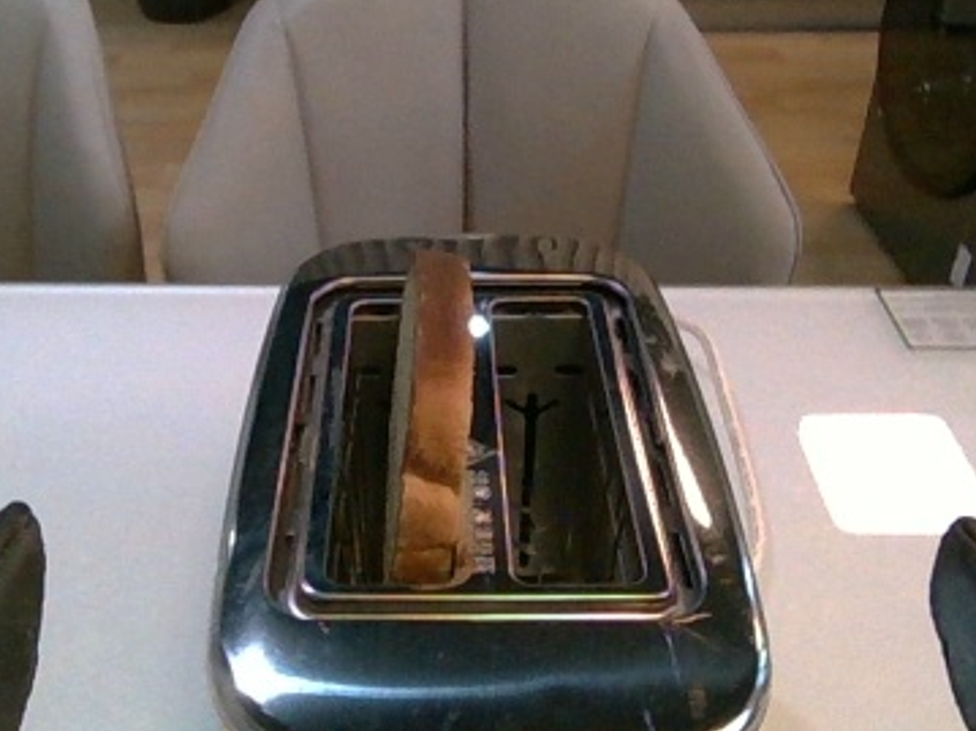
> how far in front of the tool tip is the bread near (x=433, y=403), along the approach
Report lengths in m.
0.185
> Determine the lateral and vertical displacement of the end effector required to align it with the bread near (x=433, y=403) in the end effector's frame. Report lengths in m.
right 0.002, down 0.115
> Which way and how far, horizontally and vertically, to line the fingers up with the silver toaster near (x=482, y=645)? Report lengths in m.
right 0.014, down 0.148
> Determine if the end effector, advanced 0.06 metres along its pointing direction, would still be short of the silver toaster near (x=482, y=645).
yes
